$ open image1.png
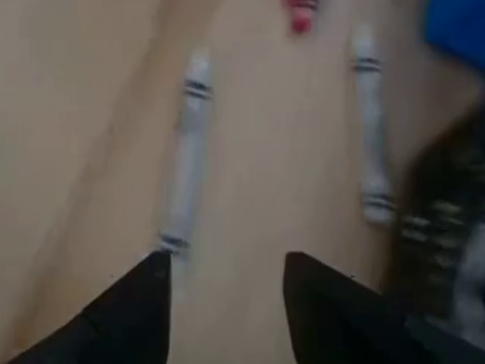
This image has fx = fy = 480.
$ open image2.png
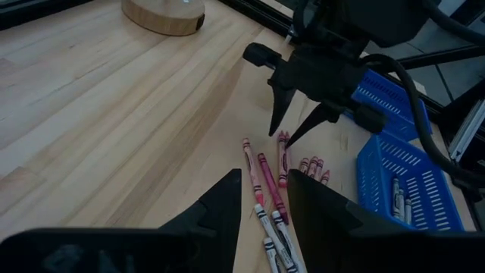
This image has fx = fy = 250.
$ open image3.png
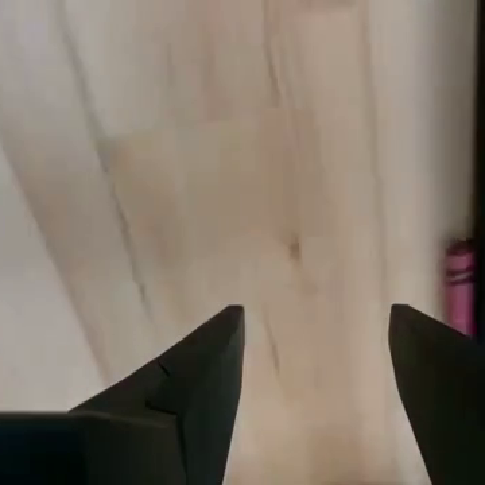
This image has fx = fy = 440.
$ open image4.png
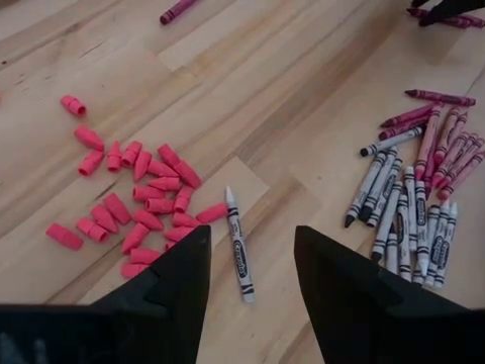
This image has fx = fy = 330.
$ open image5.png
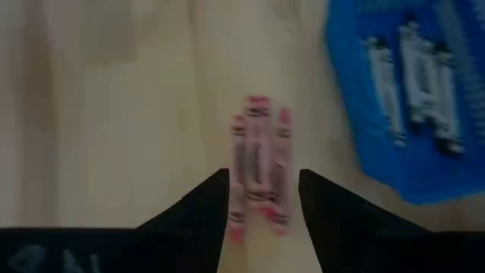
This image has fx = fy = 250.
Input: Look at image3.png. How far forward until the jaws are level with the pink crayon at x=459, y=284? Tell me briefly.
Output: About 3.8 cm along the axis.
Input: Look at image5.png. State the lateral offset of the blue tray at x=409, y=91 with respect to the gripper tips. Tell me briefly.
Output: About 11.3 cm to the right.
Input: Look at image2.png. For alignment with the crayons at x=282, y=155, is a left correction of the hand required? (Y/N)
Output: N
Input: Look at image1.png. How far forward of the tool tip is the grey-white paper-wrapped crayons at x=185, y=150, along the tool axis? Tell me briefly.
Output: Around 8.7 cm forward.
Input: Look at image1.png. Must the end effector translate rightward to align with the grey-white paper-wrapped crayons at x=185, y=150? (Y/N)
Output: N
